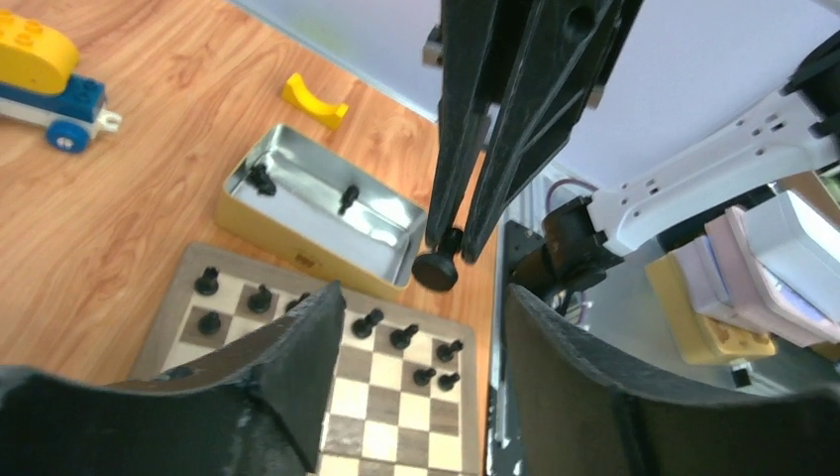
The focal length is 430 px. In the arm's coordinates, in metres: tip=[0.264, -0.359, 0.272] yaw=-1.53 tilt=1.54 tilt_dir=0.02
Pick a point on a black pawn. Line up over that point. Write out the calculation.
Black pawn: pixel (363, 326)
Spot straight below the gripper: (423, 292)
Gap right in the picture ≈ 0.052 m, after correcting for the viewing angle (in raw pixels, the point is left of the landing spot)
Gap up in the picture ≈ 0.095 m, after correcting for the viewing angle (in raw pixels, the point is below the landing spot)
Picture right, in the arm's axes = (cos(yaw), sin(yaw)) = (cos(-1.53), sin(-1.53)) = (0.041, -0.999)
Picture up, in the arm's axes = (-sin(yaw), cos(yaw)) = (0.999, 0.041)
Move = gap right * picture right + gap up * picture up = 0.052 * (0.041, -0.999) + 0.095 * (0.999, 0.041) = (0.097, -0.048) m
New position = tip + move = (0.264, -0.359) + (0.097, -0.048) = (0.361, -0.407) m
Distance to move = sqrt(0.097^2 + (-0.048)^2) = 0.108 m
Lined up to begin with (within 0.02 m)? 0.108 >= 0.02, so no
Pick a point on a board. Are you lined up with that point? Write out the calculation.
Board: pixel (400, 425)
Spot straight below the gripper: (423, 292)
Gap right in the picture ≈ 0.098 m, after correcting for the viewing angle (in raw pixels, the point is left of the landing spot)
Gap up in the picture ≈ 0.018 m, after correcting for the viewing angle (in raw pixels, the point is below the landing spot)
Picture right, in the arm's axes = (cos(yaw), sin(yaw)) = (cos(-1.53), sin(-1.53)) = (0.041, -0.999)
Picture up, in the arm's axes = (-sin(yaw), cos(yaw)) = (0.999, 0.041)
Move = gap right * picture right + gap up * picture up = 0.098 * (0.041, -0.999) + 0.018 * (0.999, 0.041) = (0.022, -0.097) m
New position = tip + move = (0.264, -0.359) + (0.022, -0.097) = (0.286, -0.456) m
Distance to move = sqrt(0.022^2 + (-0.097)^2) = 0.099 m
Lined up (within 0.02 m)? 0.099 >= 0.02, so no
